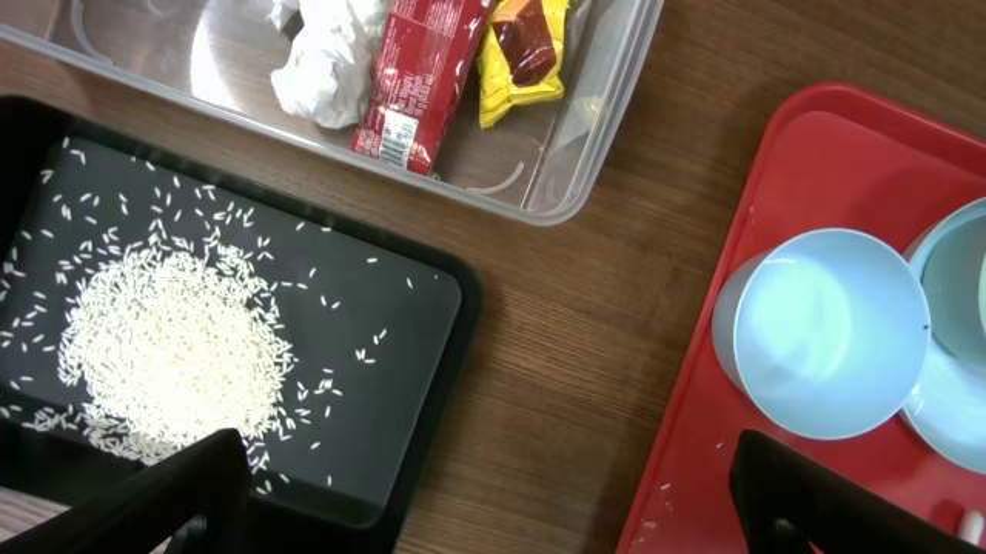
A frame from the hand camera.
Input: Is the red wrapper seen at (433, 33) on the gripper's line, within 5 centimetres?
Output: no
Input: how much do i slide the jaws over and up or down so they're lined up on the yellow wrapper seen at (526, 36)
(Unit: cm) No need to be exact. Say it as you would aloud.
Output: two centimetres right and seven centimetres up
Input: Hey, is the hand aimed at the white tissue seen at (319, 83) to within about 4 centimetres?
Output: no
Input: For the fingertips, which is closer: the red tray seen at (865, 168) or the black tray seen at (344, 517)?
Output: the black tray
